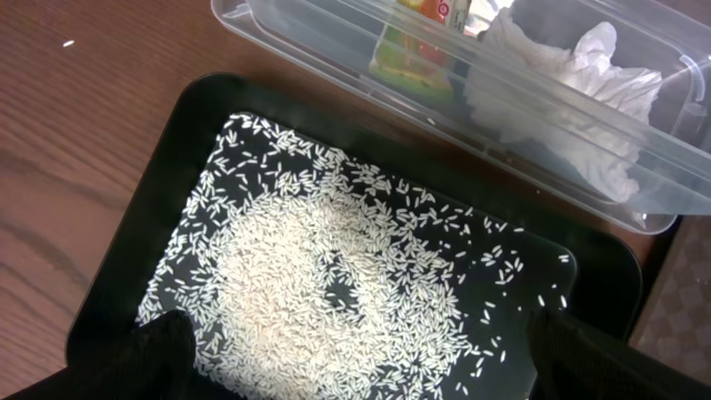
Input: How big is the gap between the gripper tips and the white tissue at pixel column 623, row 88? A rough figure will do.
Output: 0.21 m
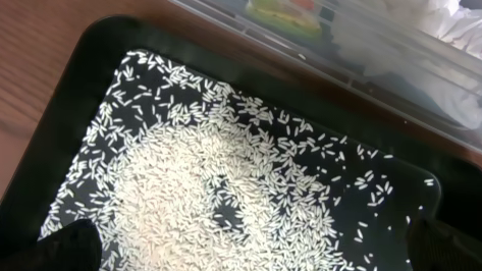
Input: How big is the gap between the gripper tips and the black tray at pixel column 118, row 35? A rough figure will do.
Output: 0.18 m
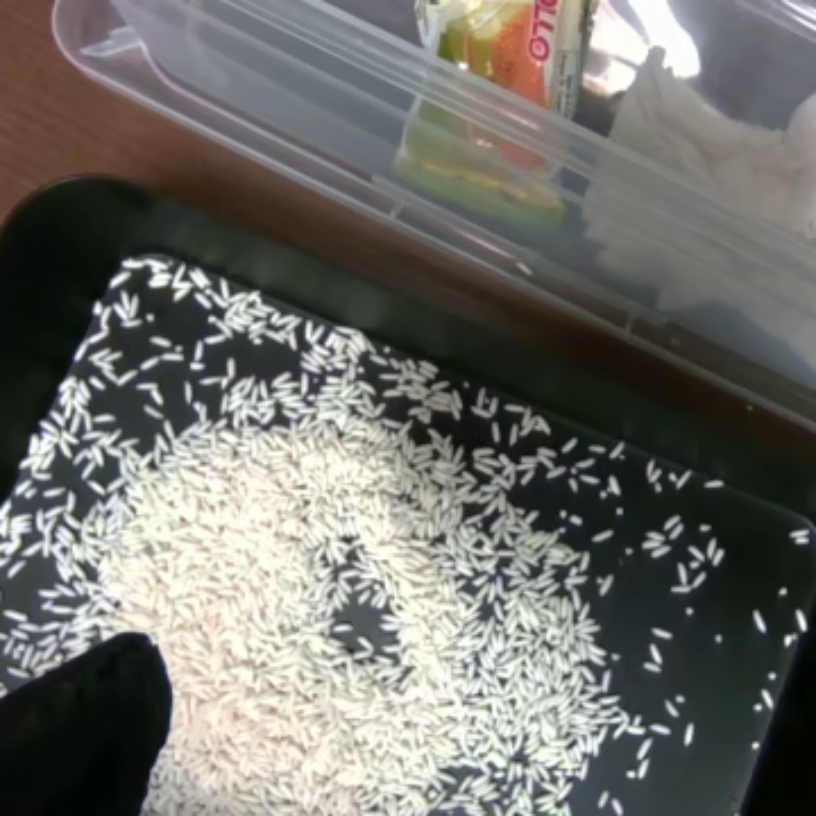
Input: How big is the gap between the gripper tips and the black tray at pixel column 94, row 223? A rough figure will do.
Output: 0.19 m
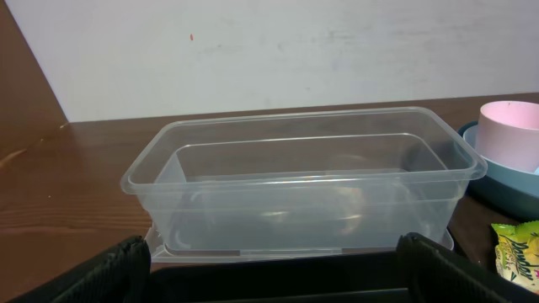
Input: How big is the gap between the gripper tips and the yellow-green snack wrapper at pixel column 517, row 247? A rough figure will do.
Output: 0.29 m
